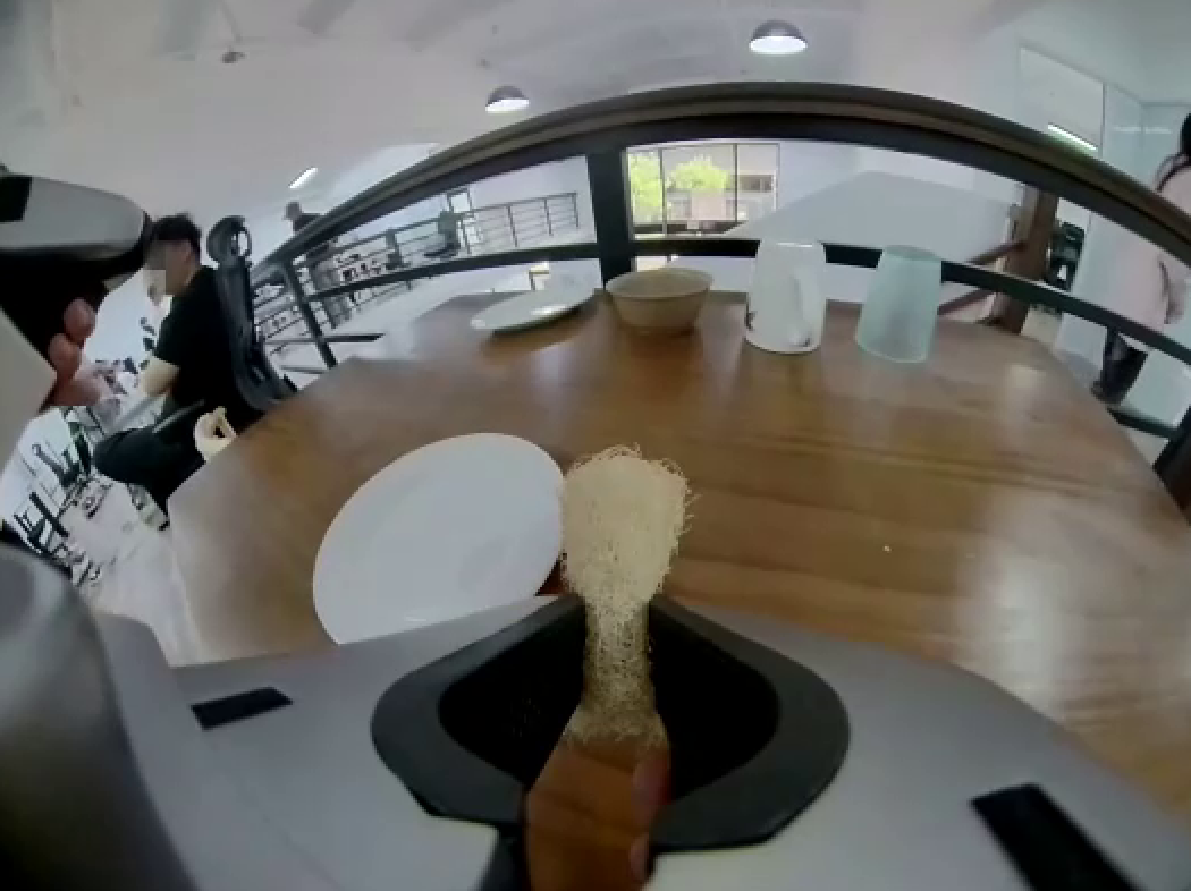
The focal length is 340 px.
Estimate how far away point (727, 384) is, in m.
0.266
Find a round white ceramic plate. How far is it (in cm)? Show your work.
Position in the image: (507, 316)
Edges: (472, 324), (593, 294)
Size in pixels = sqrt((593 - 472)**2 + (324 - 294)**2) = 125 px
Real size ~ 16.5 cm
Distance = focal length * real size / size in pixels = 340 * 16.5 / 125 = 44.9 cm
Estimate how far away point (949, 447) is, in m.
0.181
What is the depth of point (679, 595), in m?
0.138
